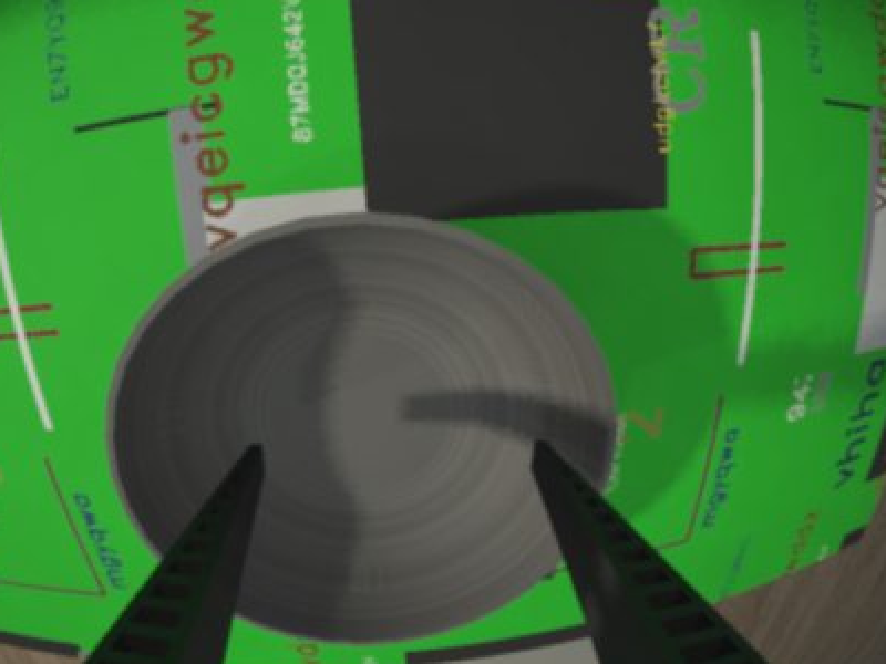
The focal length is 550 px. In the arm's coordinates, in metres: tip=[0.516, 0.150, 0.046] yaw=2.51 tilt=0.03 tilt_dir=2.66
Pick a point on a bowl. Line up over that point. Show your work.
Bowl: at (362, 421)
Spot straight below the gripper: (393, 412)
Error right in the picture: about -0.011 m
Error up in the picture: about -0.005 m
Picture right, in the arm's axes = (cos(yaw), sin(yaw)) = (cos(2.51), sin(2.51)) = (-0.807, 0.590)
Picture up, in the arm's axes = (-sin(yaw), cos(yaw)) = (-0.590, -0.807)
Move = error right * picture right + error up * picture up = -0.011 * (-0.807, 0.590) + (-0.005) * (-0.590, -0.807) = (0.012, -0.002) m
New position = tip + move = (0.516, 0.150) + (0.012, -0.002) = (0.528, 0.148) m
Distance to move = sqrt(0.012^2 + (-0.002)^2) = 0.012 m
Lined up already (within 0.02 m)? 0.012 < 0.02, so yes
